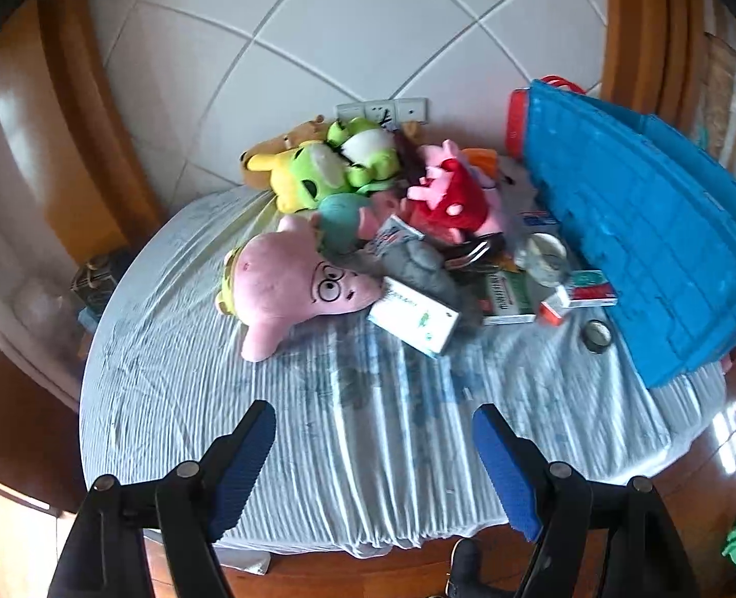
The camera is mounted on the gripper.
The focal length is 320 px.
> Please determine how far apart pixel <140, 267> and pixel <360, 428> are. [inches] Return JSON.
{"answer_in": 27.8}
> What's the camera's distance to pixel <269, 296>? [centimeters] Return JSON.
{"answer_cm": 42.0}
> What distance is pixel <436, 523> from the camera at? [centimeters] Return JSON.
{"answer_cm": 28.7}
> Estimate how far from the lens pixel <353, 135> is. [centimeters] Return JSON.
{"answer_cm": 54.2}
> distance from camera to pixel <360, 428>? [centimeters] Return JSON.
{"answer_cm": 37.6}
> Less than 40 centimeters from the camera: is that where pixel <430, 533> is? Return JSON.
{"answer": true}
